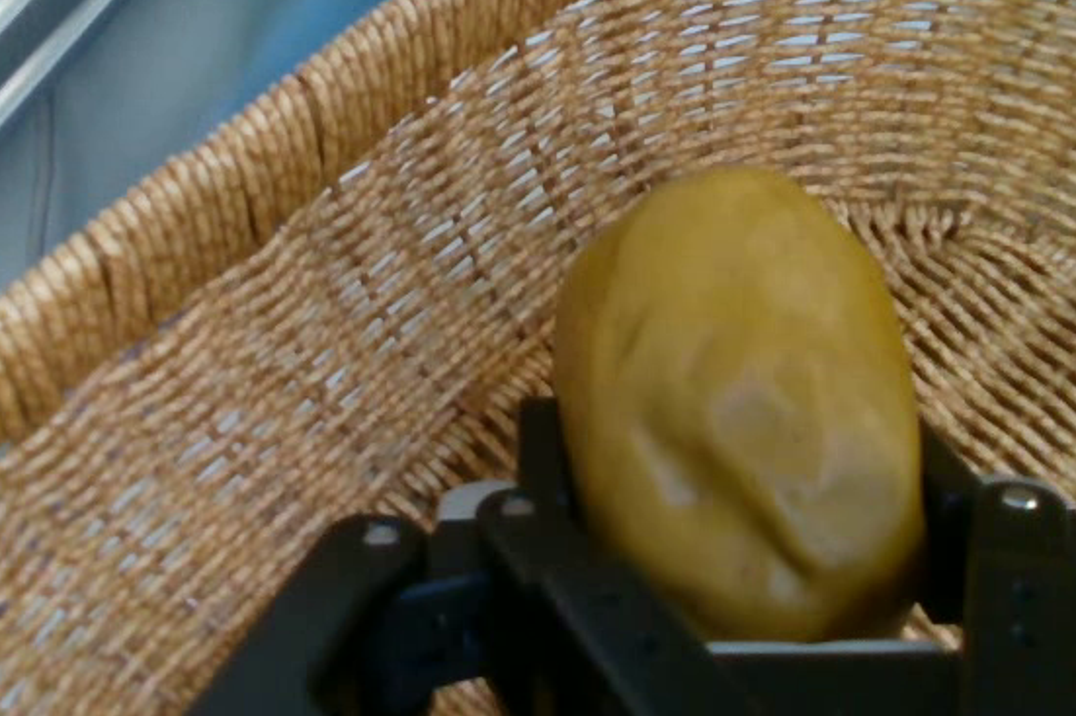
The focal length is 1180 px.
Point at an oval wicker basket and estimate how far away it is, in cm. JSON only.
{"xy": [295, 334], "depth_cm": 22.4}
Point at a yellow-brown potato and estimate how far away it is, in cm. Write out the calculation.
Position in the image: (735, 371)
Edge pixels: (566, 437), (911, 382)
Size in the image = √((911 - 566)² + (437 - 382)²) = 349 px
True size ≈ 4.6 cm
Distance = focal length · true size / size in the image = 1180 · 4.6 / 349 = 15.6 cm
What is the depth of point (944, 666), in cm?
11.0
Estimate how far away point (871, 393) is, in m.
0.151
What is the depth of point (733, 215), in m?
0.166
